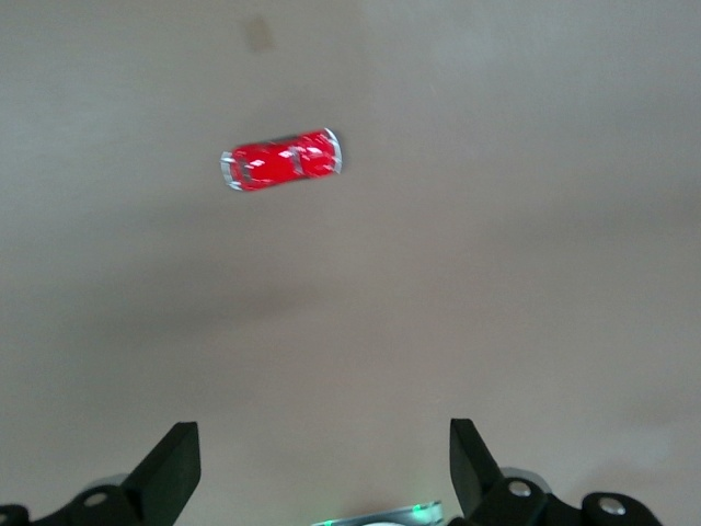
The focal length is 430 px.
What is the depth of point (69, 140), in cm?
42.3
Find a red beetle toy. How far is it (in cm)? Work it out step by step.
Pixel: (282, 160)
Edges: (223, 173), (341, 149)
Span in pixels = √((341 - 223)² + (173 - 149)²) = 120 px
Real span ≈ 12.6 cm
Distance = focal length × real span / span in pixels = 430 × 12.6 / 120 = 45.1 cm
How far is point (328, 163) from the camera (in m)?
0.432
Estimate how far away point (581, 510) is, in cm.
10.0
